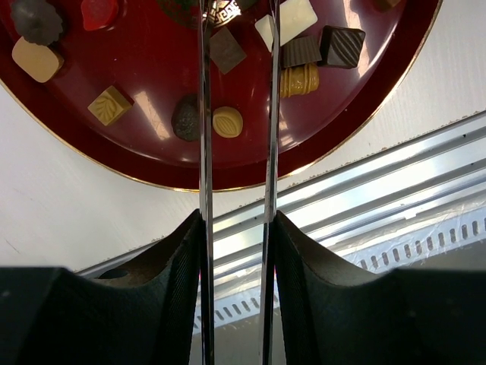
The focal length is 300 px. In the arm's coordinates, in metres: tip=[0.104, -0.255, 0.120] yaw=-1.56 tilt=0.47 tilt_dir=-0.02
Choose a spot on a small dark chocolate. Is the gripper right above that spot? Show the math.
Small dark chocolate: pixel (342, 43)
Where the gripper would land: (235, 155)
Gap right in the image ~ 0.072 m
Gap up in the image ~ 0.084 m
Image right, in the arm's axes = (cos(yaw), sin(yaw)) = (cos(-1.56), sin(-1.56)) = (0.011, -1.000)
Image up, in the arm's axes = (-sin(yaw), cos(yaw)) = (1.000, 0.011)
Move = gap right * image right + gap up * image up = 0.072 * (0.011, -1.000) + 0.084 * (1.000, 0.011) = (0.085, -0.071) m
New position = tip + move = (0.104, -0.255) + (0.085, -0.071) = (0.189, -0.326) m
Length of the move = sqrt(0.085**2 + (-0.071)**2) = 0.111 m
Lined up (within 0.02 m)? 0.111 >= 0.02, so no
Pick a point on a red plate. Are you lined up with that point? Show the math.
Red plate: pixel (146, 55)
Where the gripper would land: (235, 155)
Gap right in the image ~ -0.064 m
Gap up in the image ~ 0.077 m
Image right, in the arm's axes = (cos(yaw), sin(yaw)) = (cos(-1.56), sin(-1.56)) = (0.011, -1.000)
Image up, in the arm's axes = (-sin(yaw), cos(yaw)) = (1.000, 0.011)
Move = gap right * image right + gap up * image up = -0.064 * (0.011, -1.000) + 0.077 * (1.000, 0.011) = (0.076, 0.065) m
New position = tip + move = (0.104, -0.255) + (0.076, 0.065) = (0.180, -0.190) m
Length of the move = sqrt(0.076**2 + 0.065**2) = 0.100 m
Lined up (within 0.02 m)? 0.100 >= 0.02, so no
